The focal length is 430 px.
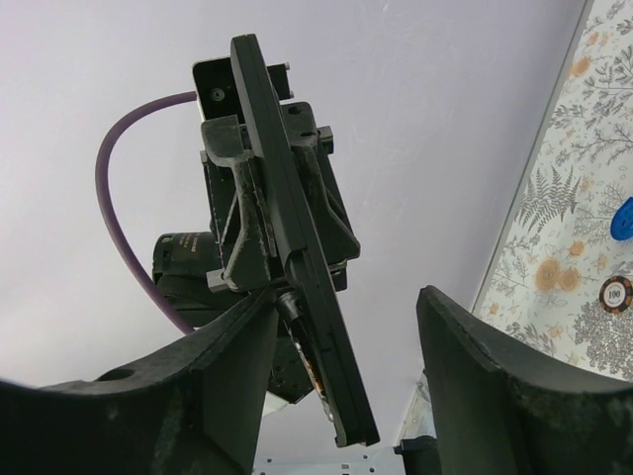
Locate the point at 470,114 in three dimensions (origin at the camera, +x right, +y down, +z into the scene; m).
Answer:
(0.259, -0.207, 0.702)

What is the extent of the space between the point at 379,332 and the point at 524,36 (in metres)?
0.565

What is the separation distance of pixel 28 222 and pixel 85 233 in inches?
3.17

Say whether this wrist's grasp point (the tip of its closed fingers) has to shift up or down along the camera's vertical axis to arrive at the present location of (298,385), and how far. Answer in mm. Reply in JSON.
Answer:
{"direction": "down", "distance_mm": 96}

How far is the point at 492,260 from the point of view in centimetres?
70.1

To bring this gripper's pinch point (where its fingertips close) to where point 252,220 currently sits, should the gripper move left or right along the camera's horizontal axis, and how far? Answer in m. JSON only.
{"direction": "left", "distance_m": 0.035}

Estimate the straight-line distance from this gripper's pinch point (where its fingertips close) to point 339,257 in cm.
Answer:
5.7

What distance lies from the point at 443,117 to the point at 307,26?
0.851 ft

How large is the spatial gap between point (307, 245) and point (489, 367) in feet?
0.215

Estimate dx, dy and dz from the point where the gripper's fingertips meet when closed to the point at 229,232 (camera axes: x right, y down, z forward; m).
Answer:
(-0.052, -0.022, 0.057)

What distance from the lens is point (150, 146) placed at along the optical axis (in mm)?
668

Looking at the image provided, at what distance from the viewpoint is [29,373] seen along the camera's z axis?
0.730 m

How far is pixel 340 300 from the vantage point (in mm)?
756

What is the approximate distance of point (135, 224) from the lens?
0.692m

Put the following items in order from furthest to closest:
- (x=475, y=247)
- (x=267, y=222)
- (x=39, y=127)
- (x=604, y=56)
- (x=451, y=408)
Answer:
(x=475, y=247), (x=39, y=127), (x=604, y=56), (x=267, y=222), (x=451, y=408)

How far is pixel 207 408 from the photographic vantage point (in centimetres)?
7.7

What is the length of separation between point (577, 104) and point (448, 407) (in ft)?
2.008

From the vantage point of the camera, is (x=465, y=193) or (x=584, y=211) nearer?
(x=584, y=211)

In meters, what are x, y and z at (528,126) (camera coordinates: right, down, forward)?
(0.360, -0.189, 0.698)

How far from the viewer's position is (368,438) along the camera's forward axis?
0.347 ft

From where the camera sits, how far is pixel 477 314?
0.677m

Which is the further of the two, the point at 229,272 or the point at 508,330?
the point at 508,330

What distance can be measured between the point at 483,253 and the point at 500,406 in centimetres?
72.6

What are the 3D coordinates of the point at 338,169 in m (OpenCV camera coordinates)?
(0.038, -0.111, 0.703)

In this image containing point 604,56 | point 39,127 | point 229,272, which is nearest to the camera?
point 229,272

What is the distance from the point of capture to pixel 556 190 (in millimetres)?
561

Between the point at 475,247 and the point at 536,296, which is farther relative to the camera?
the point at 475,247
